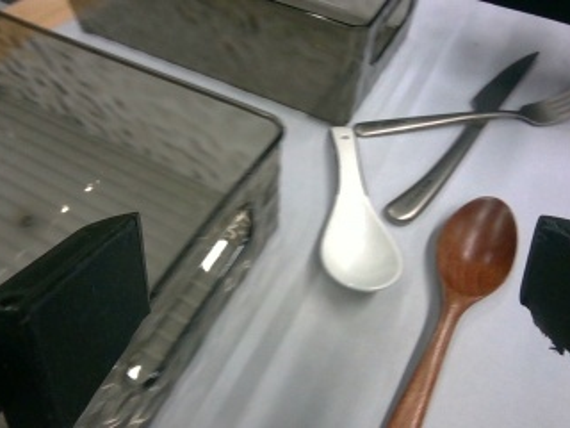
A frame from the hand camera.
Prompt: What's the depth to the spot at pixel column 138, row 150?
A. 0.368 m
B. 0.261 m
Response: B. 0.261 m

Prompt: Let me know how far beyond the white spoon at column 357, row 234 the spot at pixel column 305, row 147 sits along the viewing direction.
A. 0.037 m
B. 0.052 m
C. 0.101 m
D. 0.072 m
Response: B. 0.052 m

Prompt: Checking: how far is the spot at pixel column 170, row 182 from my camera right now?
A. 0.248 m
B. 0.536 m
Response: A. 0.248 m

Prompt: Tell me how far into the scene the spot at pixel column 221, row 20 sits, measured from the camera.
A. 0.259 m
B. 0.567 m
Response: A. 0.259 m

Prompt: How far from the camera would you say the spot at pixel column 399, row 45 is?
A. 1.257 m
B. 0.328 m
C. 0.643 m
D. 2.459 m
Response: B. 0.328 m

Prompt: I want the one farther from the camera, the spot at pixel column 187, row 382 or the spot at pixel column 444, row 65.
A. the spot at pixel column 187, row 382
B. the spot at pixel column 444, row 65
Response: B. the spot at pixel column 444, row 65

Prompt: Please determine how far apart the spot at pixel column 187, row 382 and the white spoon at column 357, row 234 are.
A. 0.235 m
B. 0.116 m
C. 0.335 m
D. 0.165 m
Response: B. 0.116 m

